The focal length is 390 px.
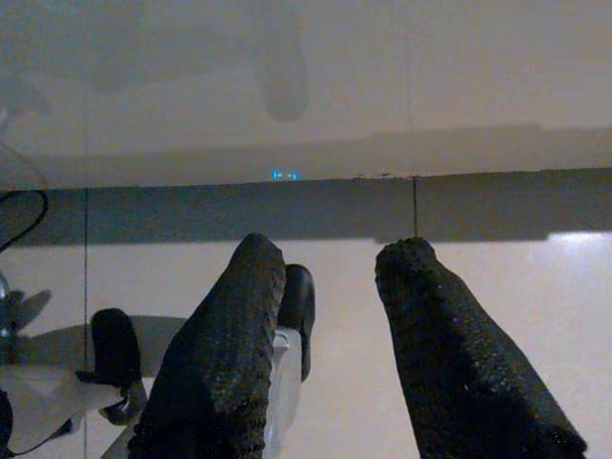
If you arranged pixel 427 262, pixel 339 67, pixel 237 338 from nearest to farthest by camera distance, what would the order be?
1. pixel 237 338
2. pixel 427 262
3. pixel 339 67

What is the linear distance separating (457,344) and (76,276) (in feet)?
2.372

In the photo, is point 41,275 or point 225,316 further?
point 41,275

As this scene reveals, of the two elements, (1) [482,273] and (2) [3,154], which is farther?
(1) [482,273]

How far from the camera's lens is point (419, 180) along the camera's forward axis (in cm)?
61.6

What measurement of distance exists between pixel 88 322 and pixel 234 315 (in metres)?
0.708

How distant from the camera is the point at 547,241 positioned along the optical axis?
0.601 metres

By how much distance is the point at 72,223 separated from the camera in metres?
0.658

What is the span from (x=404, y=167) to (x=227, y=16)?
0.385 metres

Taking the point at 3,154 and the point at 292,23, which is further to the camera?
the point at 3,154

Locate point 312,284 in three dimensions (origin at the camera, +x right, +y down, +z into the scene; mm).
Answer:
(9, 95, 603)

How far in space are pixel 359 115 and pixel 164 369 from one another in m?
0.322

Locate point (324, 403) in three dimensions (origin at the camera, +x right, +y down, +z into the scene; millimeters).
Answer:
(30, 287, 617)

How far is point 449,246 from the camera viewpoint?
1.999 feet

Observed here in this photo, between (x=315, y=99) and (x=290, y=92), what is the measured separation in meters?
0.024

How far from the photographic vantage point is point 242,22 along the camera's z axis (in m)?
0.223

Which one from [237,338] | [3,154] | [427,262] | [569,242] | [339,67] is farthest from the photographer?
[569,242]

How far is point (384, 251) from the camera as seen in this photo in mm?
100

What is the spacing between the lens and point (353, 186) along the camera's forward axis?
62.2 centimetres

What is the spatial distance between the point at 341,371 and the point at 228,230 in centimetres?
29.2

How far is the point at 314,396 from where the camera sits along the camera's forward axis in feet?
2.027

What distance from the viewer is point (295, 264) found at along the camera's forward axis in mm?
611

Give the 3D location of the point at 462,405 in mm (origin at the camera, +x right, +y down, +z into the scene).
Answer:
(25, 29, 61)
